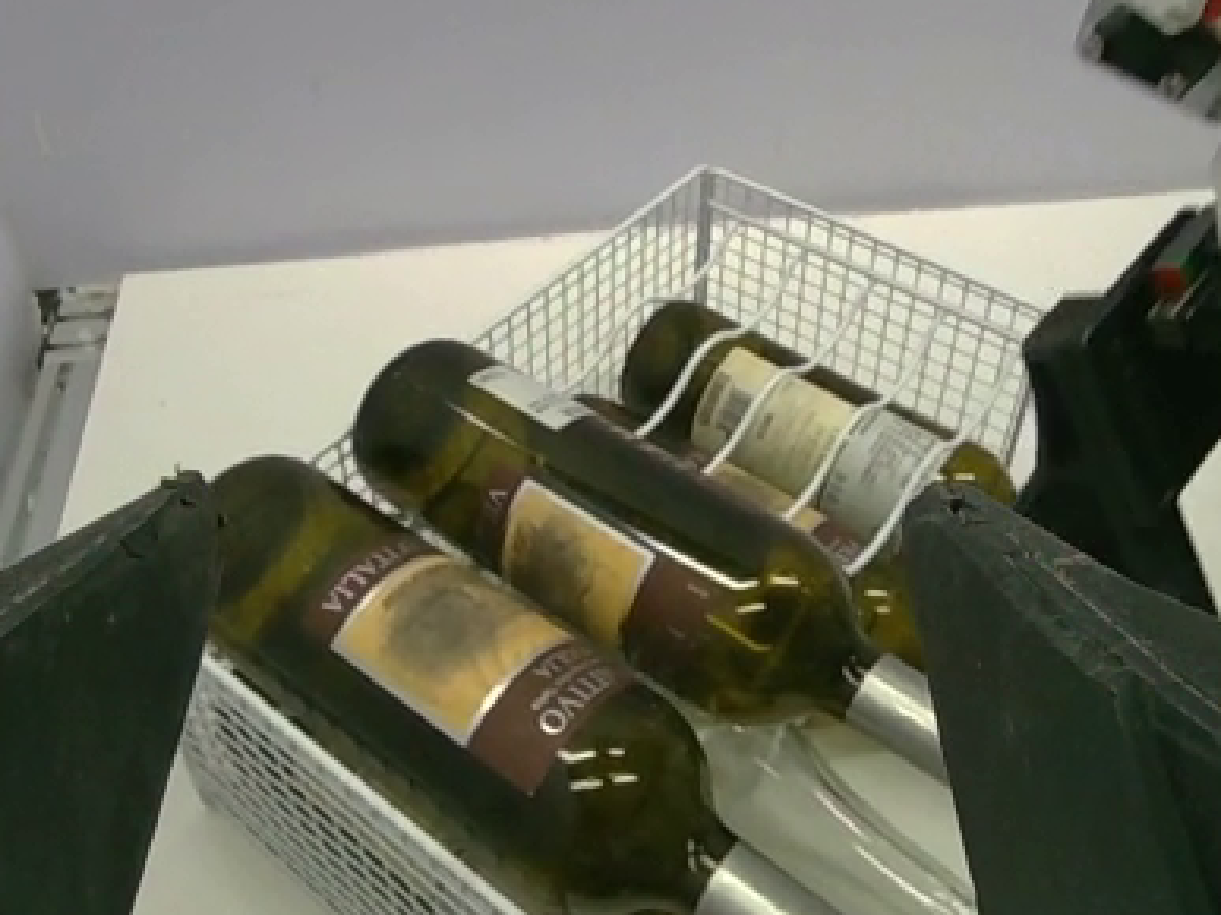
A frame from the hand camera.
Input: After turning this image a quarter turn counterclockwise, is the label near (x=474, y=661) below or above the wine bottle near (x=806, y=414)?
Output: below
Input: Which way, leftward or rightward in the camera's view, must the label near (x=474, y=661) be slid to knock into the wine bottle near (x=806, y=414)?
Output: rightward
